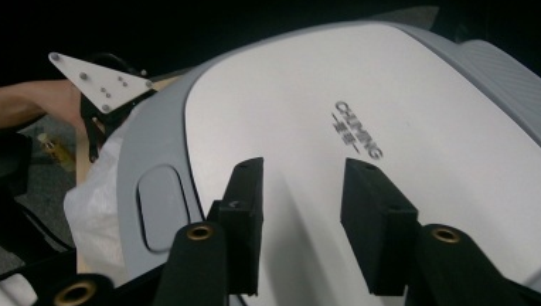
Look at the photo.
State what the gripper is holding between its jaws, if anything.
Nothing, the jaws are empty.
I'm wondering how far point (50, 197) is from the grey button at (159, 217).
roughly 130.4 centimeters
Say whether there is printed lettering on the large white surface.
Yes, there is.
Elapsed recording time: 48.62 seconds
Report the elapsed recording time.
The elapsed recording time is 48.62 seconds.
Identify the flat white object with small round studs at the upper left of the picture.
It is a white triangular plate with small grey round studs on it.
